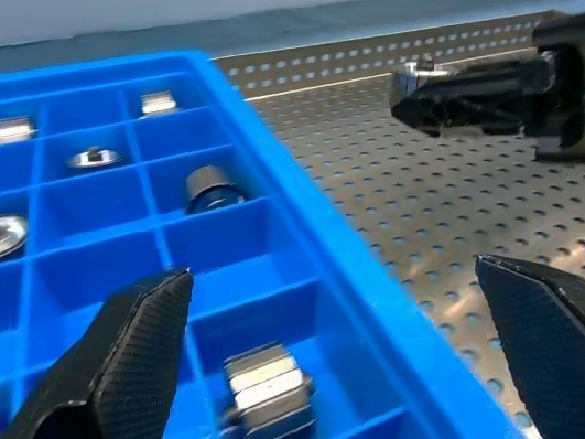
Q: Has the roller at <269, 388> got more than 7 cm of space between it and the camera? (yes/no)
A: Yes.
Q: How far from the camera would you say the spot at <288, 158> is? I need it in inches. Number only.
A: 8.5
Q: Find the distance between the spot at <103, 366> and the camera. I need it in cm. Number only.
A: 6.3
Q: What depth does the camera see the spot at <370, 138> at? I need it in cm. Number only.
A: 43.6
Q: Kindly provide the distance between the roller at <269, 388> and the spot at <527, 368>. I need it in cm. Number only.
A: 10.0
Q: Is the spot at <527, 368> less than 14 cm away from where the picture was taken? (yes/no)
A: Yes.
